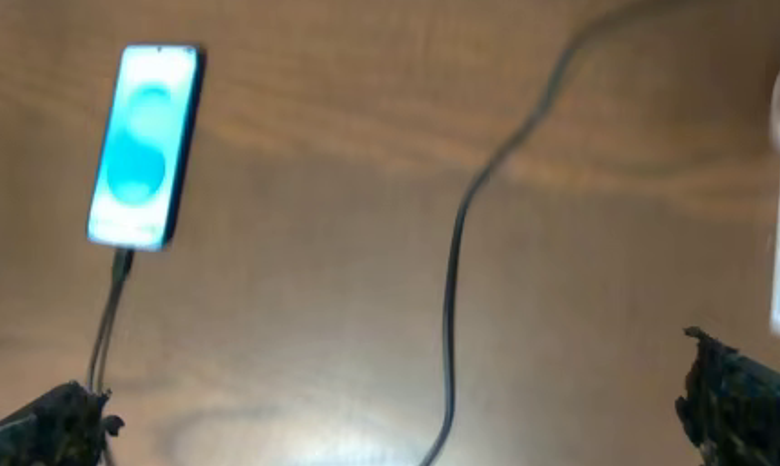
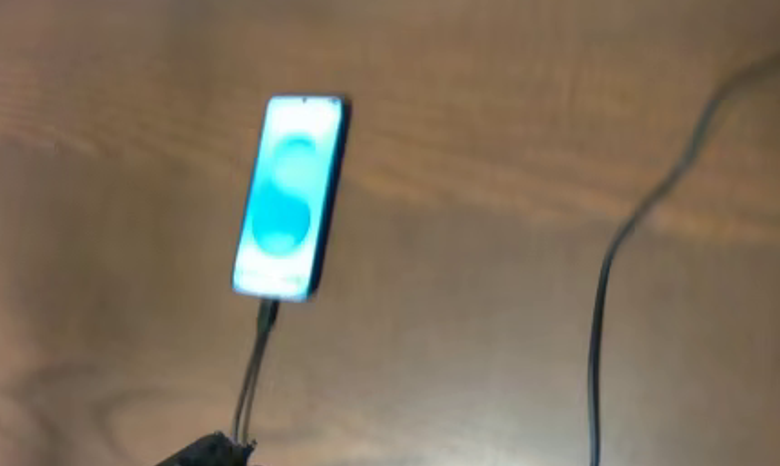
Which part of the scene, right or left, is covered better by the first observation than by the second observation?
right
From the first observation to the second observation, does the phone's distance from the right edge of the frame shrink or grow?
shrink
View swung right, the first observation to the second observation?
no
